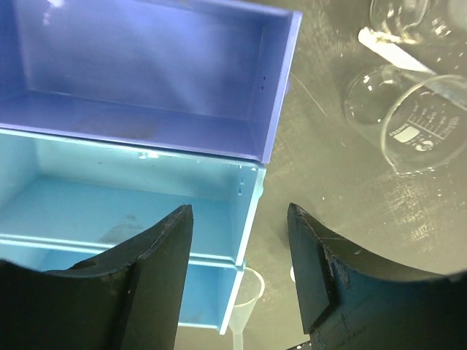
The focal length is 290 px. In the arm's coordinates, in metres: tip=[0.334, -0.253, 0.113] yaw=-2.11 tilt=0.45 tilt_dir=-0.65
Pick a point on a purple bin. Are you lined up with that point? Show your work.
Purple bin: pixel (174, 74)
Where the gripper would land: (233, 151)
Offset right in the image: about -0.041 m
Offset up in the image: about 0.061 m
Image right, in the arm's axes = (cos(yaw), sin(yaw)) = (cos(-2.11), sin(-2.11)) = (-0.513, -0.858)
Image up, in the arm's axes = (-sin(yaw), cos(yaw)) = (0.858, -0.513)
Move = offset right * image right + offset up * image up = -0.041 * (-0.513, -0.858) + 0.061 * (0.858, -0.513) = (0.073, 0.004) m
Target = tip + move = (0.334, -0.253) + (0.073, 0.004) = (0.407, -0.249) m
Distance to move = sqrt(0.073^2 + 0.004^2) = 0.073 m
Lined up (within 0.02 m)? 0.073 >= 0.02, so no
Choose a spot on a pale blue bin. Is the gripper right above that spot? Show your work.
Pale blue bin: pixel (76, 196)
Where the gripper would land: (233, 151)
Offset right in the image: about -0.123 m
Offset up in the image: about -0.026 m
Image right, in the arm's axes = (cos(yaw), sin(yaw)) = (cos(-2.11), sin(-2.11)) = (-0.513, -0.858)
Image up, in the arm's axes = (-sin(yaw), cos(yaw)) = (0.858, -0.513)
Move = offset right * image right + offset up * image up = -0.123 * (-0.513, -0.858) + (-0.026) * (0.858, -0.513) = (0.041, 0.119) m
Target = tip + move = (0.334, -0.253) + (0.041, 0.119) = (0.375, -0.134) m
Distance to move = sqrt(0.041^2 + 0.119^2) = 0.126 m
Lined up (within 0.02 m)? 0.126 >= 0.02, so no
